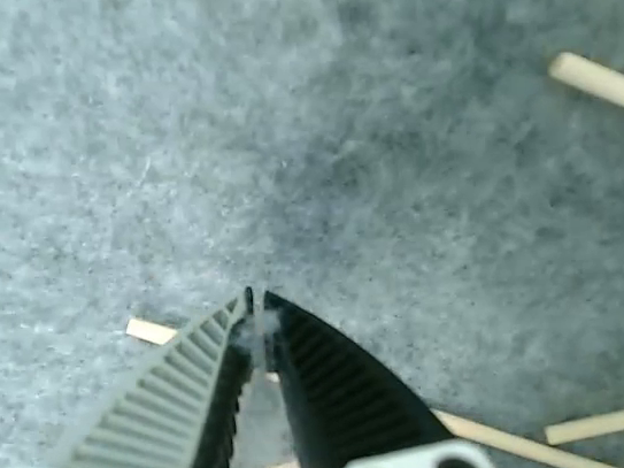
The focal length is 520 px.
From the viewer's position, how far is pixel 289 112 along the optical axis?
0.121 m

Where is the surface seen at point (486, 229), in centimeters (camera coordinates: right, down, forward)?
(4.6, -0.1, 14.1)

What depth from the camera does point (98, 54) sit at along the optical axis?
0.114 metres

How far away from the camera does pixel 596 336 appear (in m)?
0.162

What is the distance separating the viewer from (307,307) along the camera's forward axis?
0.490ft

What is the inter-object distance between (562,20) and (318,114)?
2.18 inches

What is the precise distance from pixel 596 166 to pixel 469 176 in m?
0.031

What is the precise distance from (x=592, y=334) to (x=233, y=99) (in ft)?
0.415

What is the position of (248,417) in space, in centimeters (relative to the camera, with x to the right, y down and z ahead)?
(-2.0, 5.9, 16.8)

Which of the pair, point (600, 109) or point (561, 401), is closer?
point (600, 109)

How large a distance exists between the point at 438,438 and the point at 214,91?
3.35 inches

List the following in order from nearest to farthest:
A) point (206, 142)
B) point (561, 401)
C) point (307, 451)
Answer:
point (307, 451) < point (206, 142) < point (561, 401)

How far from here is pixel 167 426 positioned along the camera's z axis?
89 mm

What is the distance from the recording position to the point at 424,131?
124 mm

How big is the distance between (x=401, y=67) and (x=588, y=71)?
0.042 meters

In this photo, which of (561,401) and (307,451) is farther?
(561,401)

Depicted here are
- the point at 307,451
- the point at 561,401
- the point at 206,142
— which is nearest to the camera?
the point at 307,451

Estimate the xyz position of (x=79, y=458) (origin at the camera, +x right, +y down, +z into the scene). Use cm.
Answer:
(-3.7, 3.5, 8.2)

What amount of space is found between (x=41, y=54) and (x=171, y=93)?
0.093ft

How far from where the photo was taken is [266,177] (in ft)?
0.419

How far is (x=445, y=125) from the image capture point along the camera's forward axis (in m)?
0.124

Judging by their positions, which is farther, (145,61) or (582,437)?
(582,437)

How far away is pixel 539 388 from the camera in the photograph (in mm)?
172
